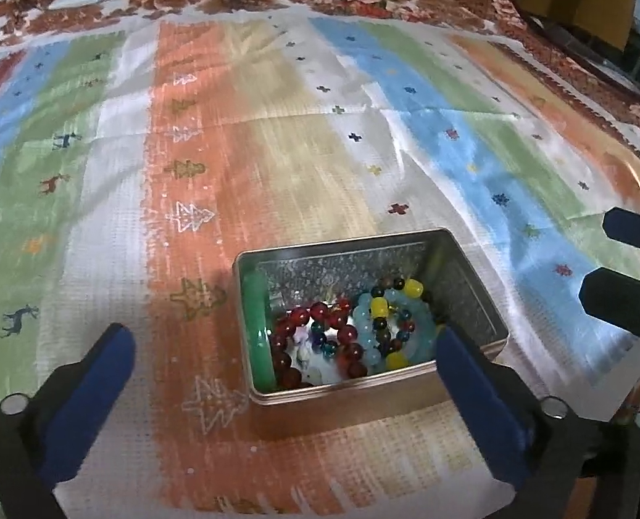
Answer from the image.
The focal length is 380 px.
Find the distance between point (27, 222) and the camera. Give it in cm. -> 26.8 cm
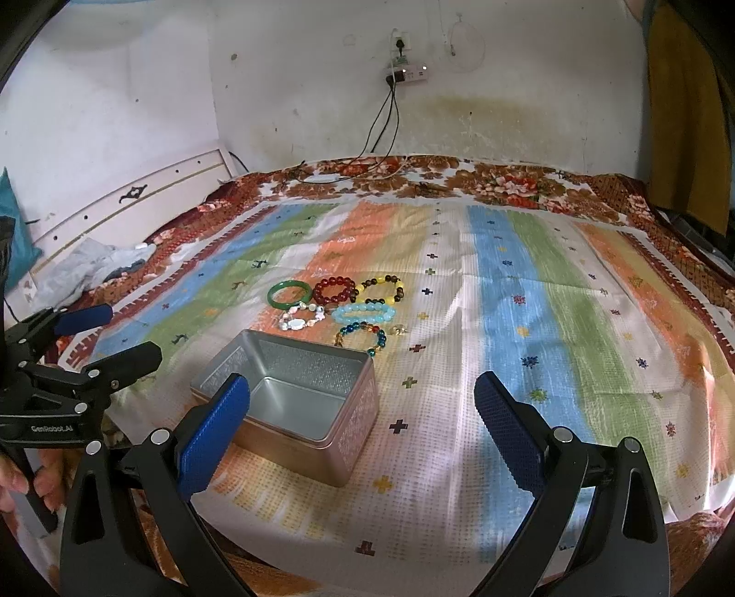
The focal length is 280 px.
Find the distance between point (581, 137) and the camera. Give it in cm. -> 75.7 cm
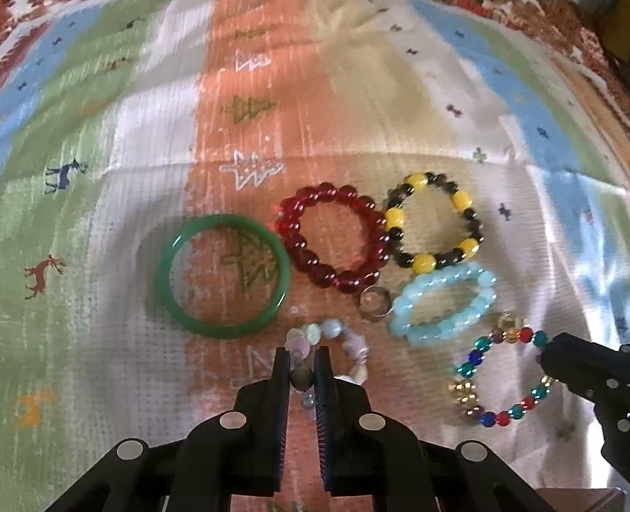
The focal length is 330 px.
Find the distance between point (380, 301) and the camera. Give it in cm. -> 18.2 cm
